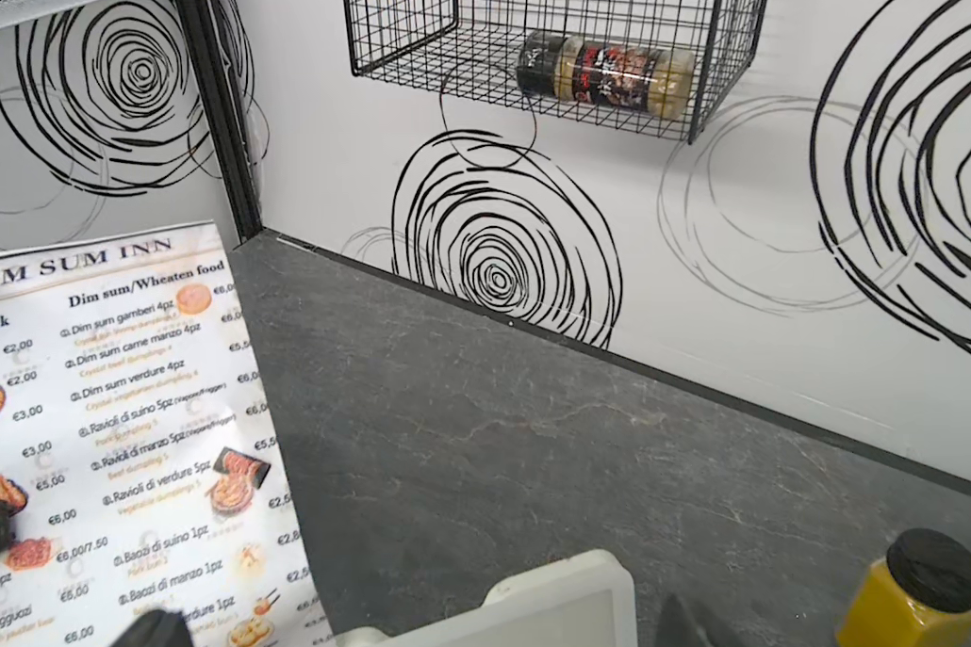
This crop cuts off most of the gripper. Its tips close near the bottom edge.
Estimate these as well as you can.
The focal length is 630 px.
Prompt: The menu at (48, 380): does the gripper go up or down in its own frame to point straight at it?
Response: down

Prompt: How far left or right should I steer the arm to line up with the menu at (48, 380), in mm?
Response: 138 to the left

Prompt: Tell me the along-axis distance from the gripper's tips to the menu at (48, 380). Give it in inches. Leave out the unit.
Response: 5.0

